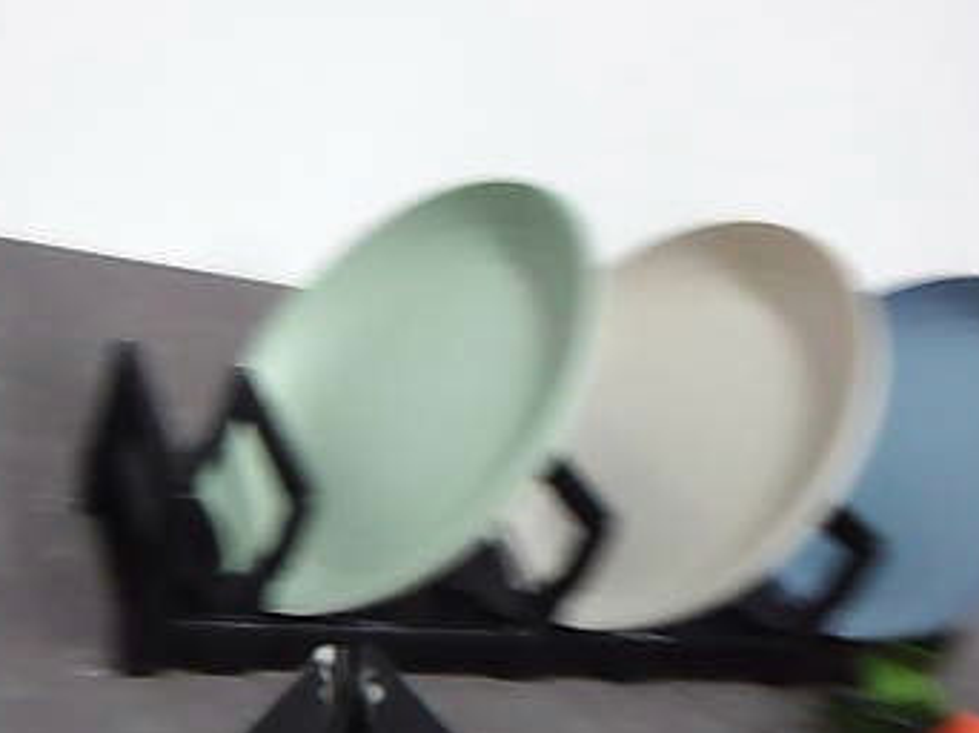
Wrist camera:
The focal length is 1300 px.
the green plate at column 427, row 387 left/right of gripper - Right.
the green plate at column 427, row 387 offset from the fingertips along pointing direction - 16 inches.
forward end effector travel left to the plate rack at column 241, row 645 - 13 inches.
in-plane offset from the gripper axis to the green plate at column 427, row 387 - Right by 1 inch; down by 4 inches.
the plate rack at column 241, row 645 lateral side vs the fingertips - Left.
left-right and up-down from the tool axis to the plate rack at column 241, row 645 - Go 2 inches left and 7 inches down.
